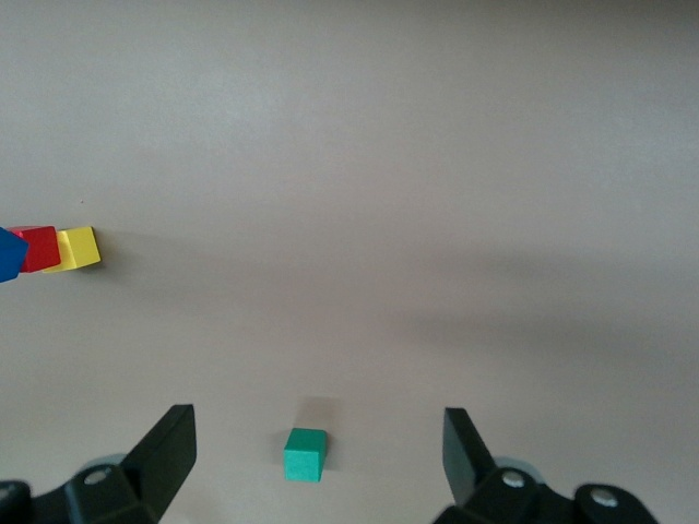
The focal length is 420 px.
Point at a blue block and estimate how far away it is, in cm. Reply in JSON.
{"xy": [13, 248], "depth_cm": 46.2}
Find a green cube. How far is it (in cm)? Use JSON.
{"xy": [307, 444], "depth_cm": 58.0}
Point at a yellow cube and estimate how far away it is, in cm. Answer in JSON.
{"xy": [79, 250], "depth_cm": 54.4}
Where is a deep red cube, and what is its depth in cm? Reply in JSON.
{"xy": [42, 255], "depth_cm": 50.6}
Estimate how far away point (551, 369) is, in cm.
56.0
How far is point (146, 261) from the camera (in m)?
0.578
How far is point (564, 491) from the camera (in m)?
0.597
